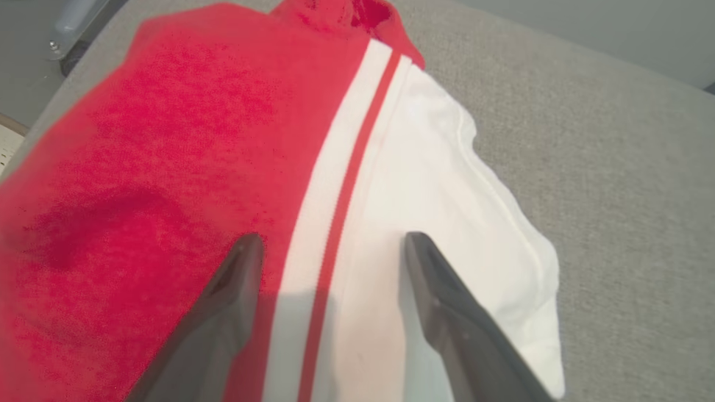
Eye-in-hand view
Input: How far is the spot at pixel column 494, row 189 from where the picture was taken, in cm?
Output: 13.4 cm
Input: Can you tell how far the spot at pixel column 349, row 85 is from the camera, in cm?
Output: 12.1 cm
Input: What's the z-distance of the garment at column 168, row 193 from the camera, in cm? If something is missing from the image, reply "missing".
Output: 9.1 cm
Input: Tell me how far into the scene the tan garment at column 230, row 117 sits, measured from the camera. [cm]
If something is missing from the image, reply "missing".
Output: missing
